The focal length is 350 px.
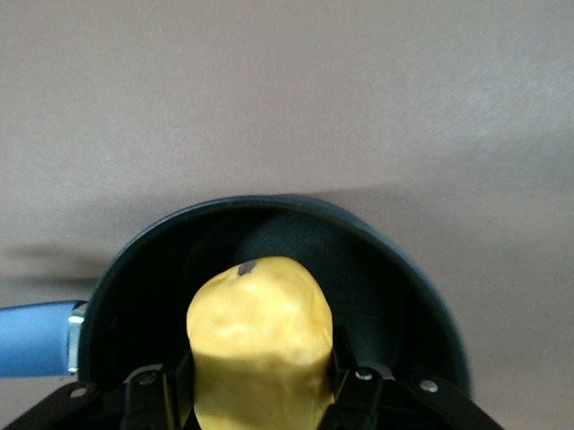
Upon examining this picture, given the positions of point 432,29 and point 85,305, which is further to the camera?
point 432,29

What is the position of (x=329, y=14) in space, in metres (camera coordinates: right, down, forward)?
(0.023, -0.116, 0.198)

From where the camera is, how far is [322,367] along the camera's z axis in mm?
128

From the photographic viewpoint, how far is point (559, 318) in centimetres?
20.6

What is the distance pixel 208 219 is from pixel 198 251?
22 millimetres

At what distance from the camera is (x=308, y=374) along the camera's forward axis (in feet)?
0.41

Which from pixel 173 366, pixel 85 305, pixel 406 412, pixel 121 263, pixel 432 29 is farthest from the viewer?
pixel 432 29

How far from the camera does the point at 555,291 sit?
20.4cm

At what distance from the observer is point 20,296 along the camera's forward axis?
0.814 feet

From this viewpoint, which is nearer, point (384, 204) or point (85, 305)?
point (85, 305)

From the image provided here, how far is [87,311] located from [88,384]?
1.88 inches

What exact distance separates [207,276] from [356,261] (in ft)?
0.31

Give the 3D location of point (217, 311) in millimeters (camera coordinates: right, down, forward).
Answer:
(-27, 35, 129)

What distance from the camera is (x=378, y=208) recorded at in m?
0.21

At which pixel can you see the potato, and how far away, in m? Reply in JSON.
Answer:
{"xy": [258, 345], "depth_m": 0.124}

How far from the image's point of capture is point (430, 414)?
95 mm

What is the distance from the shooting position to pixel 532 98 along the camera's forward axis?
19.2cm

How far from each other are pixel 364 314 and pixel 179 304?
115 mm
